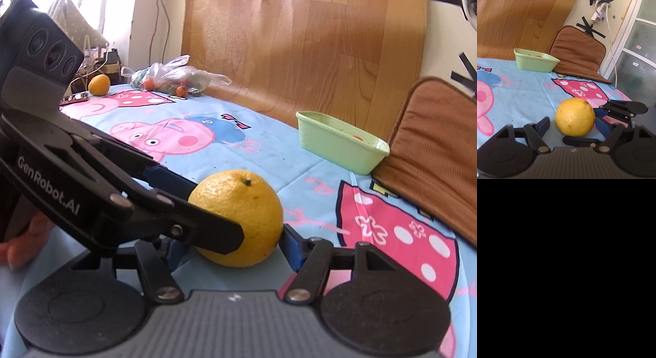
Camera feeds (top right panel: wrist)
What's the depth of the yellow orange located at (575, 117) in this frame, in millimeters? Leave out the unit.

132

At what distance from the camera does the cartoon-printed tablecloth located at (516, 93) appear, in millimeters? Leave out the unit.

196

Where along the depth axis is the point at (580, 72), counting from the camera, in millimeters? Leave out the unit.

515

Could you figure out which of the point at (652, 76) and the point at (489, 103) is farther away?

point at (652, 76)

Which lies at the greater depth: the point at (644, 96) or the point at (596, 133)?

point at (644, 96)

For the point at (494, 105) and the point at (565, 82), whose distance to the camera is larger?

point at (565, 82)

